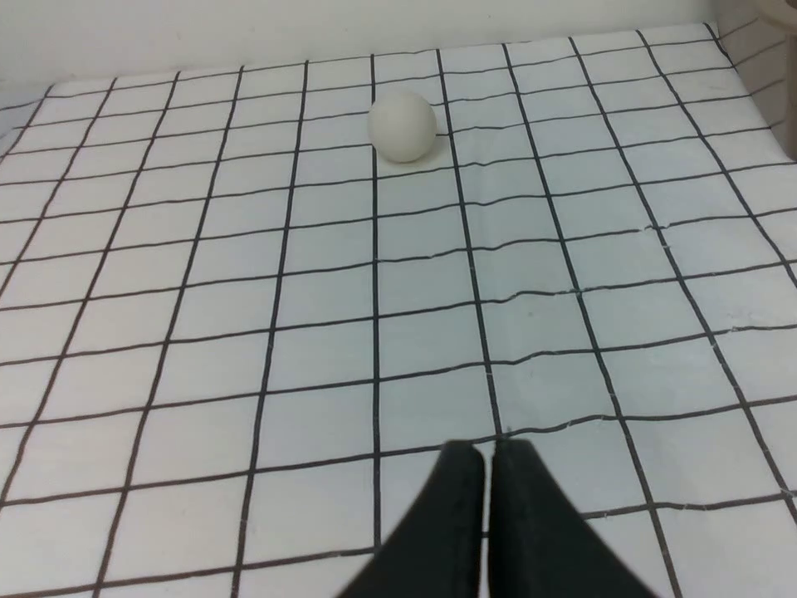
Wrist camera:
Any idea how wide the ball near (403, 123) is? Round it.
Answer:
0.04 m.
